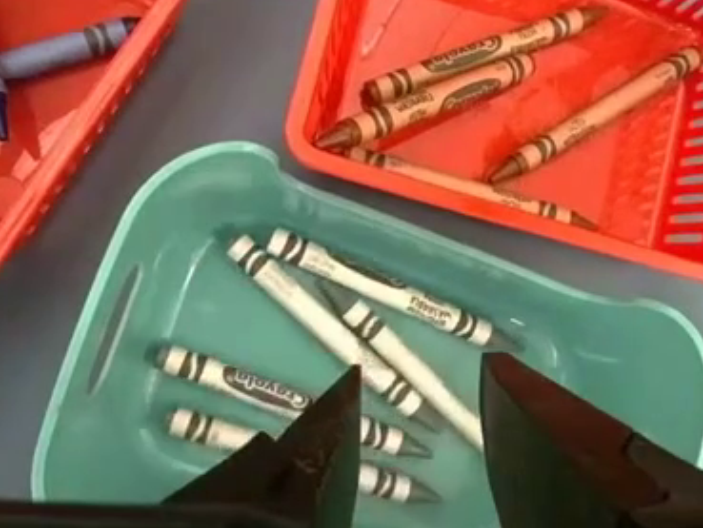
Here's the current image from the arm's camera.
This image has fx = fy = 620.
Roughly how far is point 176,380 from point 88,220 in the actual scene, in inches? Around 2.2 in
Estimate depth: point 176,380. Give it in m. Around 0.186 m
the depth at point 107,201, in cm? Around 18.7 cm
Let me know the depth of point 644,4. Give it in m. Around 0.219 m
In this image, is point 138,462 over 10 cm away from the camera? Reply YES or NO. YES
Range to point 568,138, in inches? Around 8.2 in
